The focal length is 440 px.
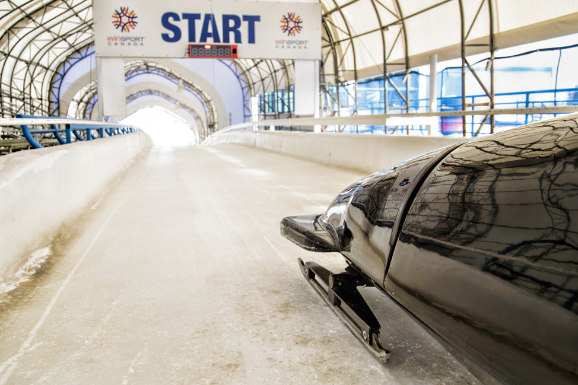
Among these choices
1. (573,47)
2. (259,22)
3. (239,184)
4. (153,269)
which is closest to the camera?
(153,269)

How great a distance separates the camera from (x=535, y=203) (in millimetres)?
931

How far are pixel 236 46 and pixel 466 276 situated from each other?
573 inches

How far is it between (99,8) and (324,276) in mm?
14506

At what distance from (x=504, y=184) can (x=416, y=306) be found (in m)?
0.43

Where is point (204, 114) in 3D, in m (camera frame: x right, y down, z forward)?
(-9.06, -8.40, 47.06)

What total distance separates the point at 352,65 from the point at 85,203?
17.5m

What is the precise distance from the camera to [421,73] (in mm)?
16281

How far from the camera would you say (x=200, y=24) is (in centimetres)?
1431

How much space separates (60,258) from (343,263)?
1783mm

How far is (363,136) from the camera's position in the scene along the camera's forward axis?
7250 millimetres

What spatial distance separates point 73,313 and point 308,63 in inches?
561

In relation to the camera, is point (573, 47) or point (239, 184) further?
point (573, 47)

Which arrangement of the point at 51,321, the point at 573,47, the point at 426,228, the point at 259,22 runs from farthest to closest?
the point at 259,22 > the point at 573,47 > the point at 51,321 > the point at 426,228

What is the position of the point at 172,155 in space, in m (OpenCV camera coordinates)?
(-3.00, -0.95, 11.30)

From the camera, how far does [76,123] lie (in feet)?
18.2

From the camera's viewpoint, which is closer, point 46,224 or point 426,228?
point 426,228

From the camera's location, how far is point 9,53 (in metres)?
21.2

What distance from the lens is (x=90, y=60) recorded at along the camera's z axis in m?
29.3

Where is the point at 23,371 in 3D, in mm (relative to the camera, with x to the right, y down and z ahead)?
(-940, 634, 1555)

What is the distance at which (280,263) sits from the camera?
2.68 m

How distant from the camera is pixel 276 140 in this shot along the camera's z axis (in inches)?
480

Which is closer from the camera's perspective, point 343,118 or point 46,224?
point 46,224
